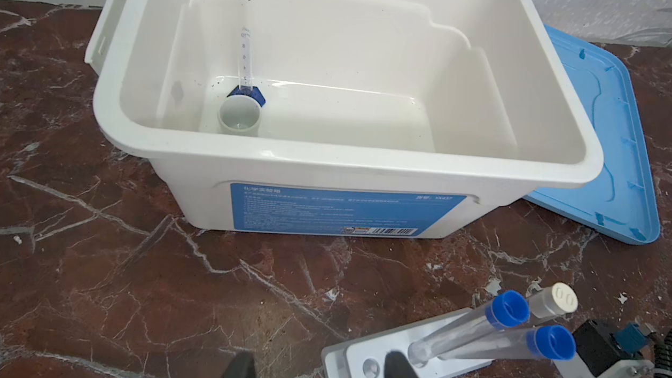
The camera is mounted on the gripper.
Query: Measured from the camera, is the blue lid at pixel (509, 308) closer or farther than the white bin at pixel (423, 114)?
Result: Closer.
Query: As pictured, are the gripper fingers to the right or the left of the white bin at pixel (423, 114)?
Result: Left.
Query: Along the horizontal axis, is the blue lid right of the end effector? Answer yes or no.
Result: Yes.
